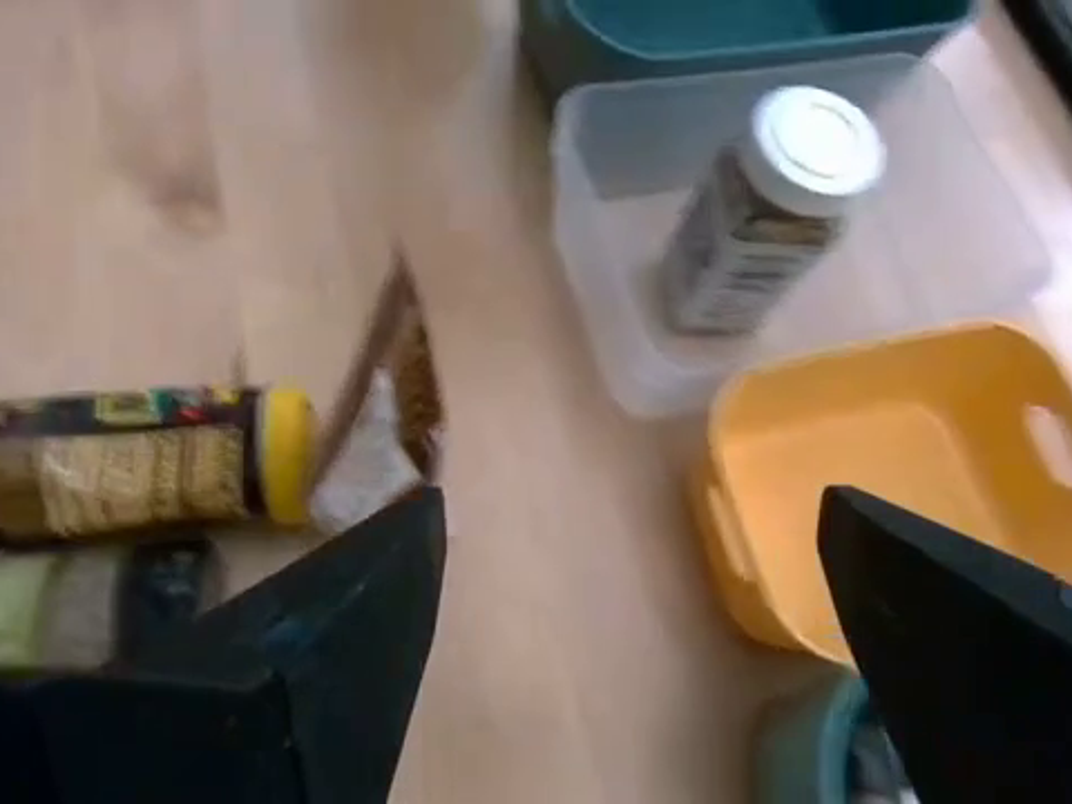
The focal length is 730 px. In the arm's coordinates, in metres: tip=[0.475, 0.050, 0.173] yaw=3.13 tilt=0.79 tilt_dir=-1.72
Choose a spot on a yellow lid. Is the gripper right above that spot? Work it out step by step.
Yellow lid: pixel (284, 409)
Where the gripper would land: (527, 648)
Offset right in the picture ≈ -0.087 m
Offset up in the picture ≈ 0.069 m
Picture right, in the arm's axes = (cos(yaw), sin(yaw)) = (cos(3.13), sin(3.13)) = (-1.000, 0.012)
Picture up, in the arm's axes = (-sin(yaw), cos(yaw)) = (-0.012, -1.000)
Move = offset right * picture right + offset up * picture up = -0.087 * (-1.000, 0.012) + 0.069 * (-0.012, -1.000) = (0.086, -0.070) m
New position = tip + move = (0.475, 0.050) + (0.086, -0.070) = (0.561, -0.020) m
Distance to move = sqrt(0.086^2 + (-0.070)^2) = 0.111 m
Lined up (within 0.02 m)? 0.111 >= 0.02, so no
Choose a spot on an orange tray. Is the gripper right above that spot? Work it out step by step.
Orange tray: pixel (934, 420)
Where the gripper would land: (527, 648)
Offset right in the picture ≈ 0.184 m
Offset up in the picture ≈ 0.101 m
Picture right, in the arm's axes = (cos(yaw), sin(yaw)) = (cos(3.13), sin(3.13)) = (-1.000, 0.012)
Picture up, in the arm's axes = (-sin(yaw), cos(yaw)) = (-0.012, -1.000)
Move = offset right * picture right + offset up * picture up = 0.184 * (-1.000, 0.012) + 0.101 * (-0.012, -1.000) = (-0.185, -0.099) m
New position = tip + move = (0.475, 0.050) + (-0.185, -0.099) = (0.290, -0.049) m
Distance to move = sqrt((-0.185)^2 + (-0.099)^2) = 0.210 m
Lined up (within 0.02 m)? 0.210 >= 0.02, so no
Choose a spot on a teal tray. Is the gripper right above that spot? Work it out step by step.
Teal tray: pixel (592, 41)
Where the gripper would land: (527, 648)
Offset right in the picture ≈ 0.014 m
Offset up in the picture ≈ 0.214 m
Picture right, in the arm's axes = (cos(yaw), sin(yaw)) = (cos(3.13), sin(3.13)) = (-1.000, 0.012)
Picture up, in the arm's axes = (-sin(yaw), cos(yaw)) = (-0.012, -1.000)
Move = offset right * picture right + offset up * picture up = 0.014 * (-1.000, 0.012) + 0.214 * (-0.012, -1.000) = (-0.017, -0.214) m
New position = tip + move = (0.475, 0.050) + (-0.017, -0.214) = (0.458, -0.164) m
Distance to move = sqrt((-0.017)^2 + (-0.214)^2) = 0.215 m
Lined up (within 0.02 m)? 0.215 >= 0.02, so no
